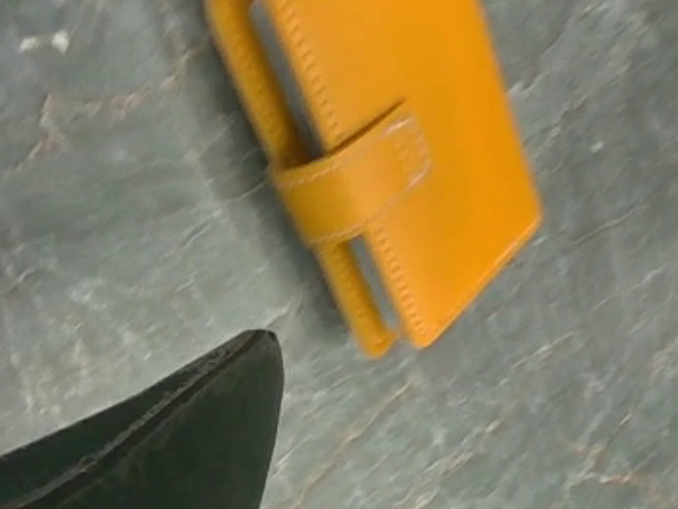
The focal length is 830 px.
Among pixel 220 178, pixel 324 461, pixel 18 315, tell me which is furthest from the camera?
pixel 324 461

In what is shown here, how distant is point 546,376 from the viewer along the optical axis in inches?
11.71

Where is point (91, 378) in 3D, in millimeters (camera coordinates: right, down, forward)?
(-53, 27, 200)

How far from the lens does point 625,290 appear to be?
1.051ft

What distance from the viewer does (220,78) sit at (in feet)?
0.676

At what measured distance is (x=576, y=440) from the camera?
314 millimetres

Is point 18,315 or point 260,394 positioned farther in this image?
point 18,315

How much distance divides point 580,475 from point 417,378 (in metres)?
0.105

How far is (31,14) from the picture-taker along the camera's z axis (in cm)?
18.1

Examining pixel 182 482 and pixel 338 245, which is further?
pixel 338 245

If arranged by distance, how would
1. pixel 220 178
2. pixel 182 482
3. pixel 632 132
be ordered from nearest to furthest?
1. pixel 182 482
2. pixel 220 178
3. pixel 632 132

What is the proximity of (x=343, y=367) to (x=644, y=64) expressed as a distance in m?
0.171

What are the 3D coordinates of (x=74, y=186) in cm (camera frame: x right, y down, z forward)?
(-5.4, -1.5, 19.1)

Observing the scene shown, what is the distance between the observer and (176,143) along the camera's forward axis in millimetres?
203

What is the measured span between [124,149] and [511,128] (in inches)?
4.26

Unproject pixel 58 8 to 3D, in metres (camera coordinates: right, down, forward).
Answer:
(-0.055, -0.050, 0.184)

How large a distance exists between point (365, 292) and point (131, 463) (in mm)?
129

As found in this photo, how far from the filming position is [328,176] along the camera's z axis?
0.656 ft

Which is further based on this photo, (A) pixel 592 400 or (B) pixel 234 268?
(A) pixel 592 400

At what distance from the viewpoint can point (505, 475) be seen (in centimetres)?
29.1

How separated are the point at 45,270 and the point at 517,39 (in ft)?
0.513

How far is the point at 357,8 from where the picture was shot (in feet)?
0.654

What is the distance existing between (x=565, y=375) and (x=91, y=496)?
241 millimetres
